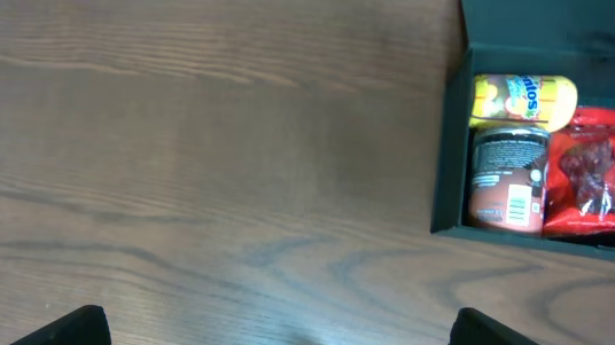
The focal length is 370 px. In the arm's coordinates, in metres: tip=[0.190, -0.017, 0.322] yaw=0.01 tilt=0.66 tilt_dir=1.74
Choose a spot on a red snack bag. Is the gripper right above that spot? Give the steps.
Red snack bag: pixel (592, 148)
Going straight down, the gripper lands at: (311, 282)
Offset right in the picture ≈ 0.278 m
Offset up in the picture ≈ 0.131 m
Picture right, in the arm's axes = (cos(yaw), sin(yaw)) = (cos(0.01), sin(0.01)) = (1.000, 0.010)
Picture up, in the arm's axes = (-sin(yaw), cos(yaw)) = (-0.010, 1.000)
Move = offset right · picture right + offset up · picture up = 0.278 · (1.000, 0.010) + 0.131 · (-0.010, 1.000) = (0.277, 0.134) m
Target = tip + move = (0.190, -0.017) + (0.277, 0.134) = (0.467, 0.117) m
Length of the move = √(0.277² + 0.134²) = 0.308 m
Lined up (within 0.02 m)? 0.308 ≥ 0.02, so no
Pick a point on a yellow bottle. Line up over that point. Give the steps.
Yellow bottle: pixel (516, 99)
Going straight down, the gripper lands at: (311, 282)
Offset right in the picture ≈ 0.207 m
Offset up in the picture ≈ 0.180 m
Picture right, in the arm's axes = (cos(yaw), sin(yaw)) = (cos(0.01), sin(0.01)) = (1.000, 0.010)
Picture up, in the arm's axes = (-sin(yaw), cos(yaw)) = (-0.010, 1.000)
Move = offset right · picture right + offset up · picture up = 0.207 · (1.000, 0.010) + 0.180 · (-0.010, 1.000) = (0.205, 0.182) m
Target = tip + move = (0.190, -0.017) + (0.205, 0.182) = (0.395, 0.165) m
Length of the move = √(0.205² + 0.182²) = 0.274 m
Lined up already (within 0.02 m)? 0.274 ≥ 0.02, so no
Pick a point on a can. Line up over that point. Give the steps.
Can: pixel (508, 153)
Going straight down, the gripper lands at: (311, 282)
Offset right in the picture ≈ 0.189 m
Offset up in the picture ≈ 0.122 m
Picture right, in the arm's axes = (cos(yaw), sin(yaw)) = (cos(0.01), sin(0.01)) = (1.000, 0.010)
Picture up, in the arm's axes = (-sin(yaw), cos(yaw)) = (-0.010, 1.000)
Move = offset right · picture right + offset up · picture up = 0.189 · (1.000, 0.010) + 0.122 · (-0.010, 1.000) = (0.188, 0.124) m
Target = tip + move = (0.190, -0.017) + (0.188, 0.124) = (0.378, 0.107) m
Length of the move = √(0.188² + 0.124²) = 0.225 m
Lined up already (within 0.02 m)? 0.225 ≥ 0.02, so no
